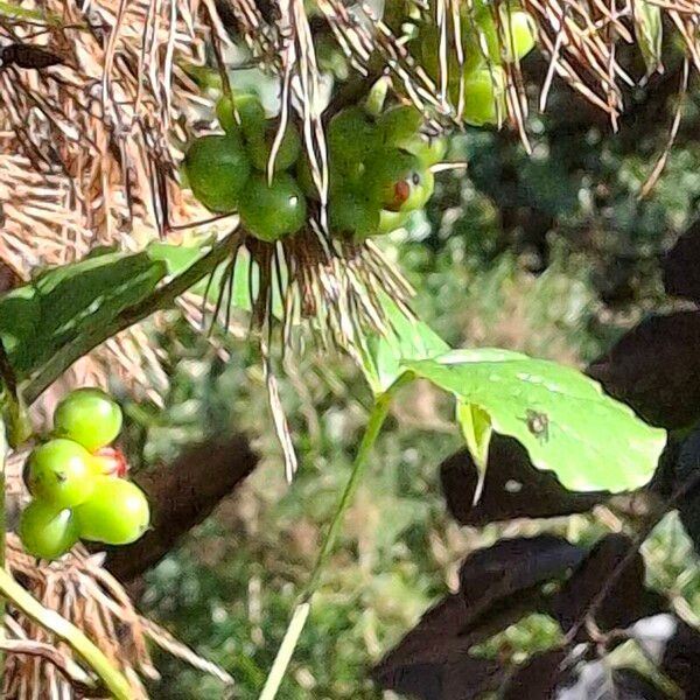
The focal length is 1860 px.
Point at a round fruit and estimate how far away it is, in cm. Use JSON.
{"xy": [113, 512], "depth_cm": 25.4}
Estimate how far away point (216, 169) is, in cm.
23.7
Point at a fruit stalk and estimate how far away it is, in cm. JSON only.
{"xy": [127, 319], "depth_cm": 25.4}
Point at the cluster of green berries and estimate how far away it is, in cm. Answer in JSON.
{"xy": [355, 169], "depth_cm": 24.2}
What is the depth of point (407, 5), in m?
0.253
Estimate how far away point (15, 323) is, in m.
0.268
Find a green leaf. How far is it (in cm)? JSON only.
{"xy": [550, 415], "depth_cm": 25.4}
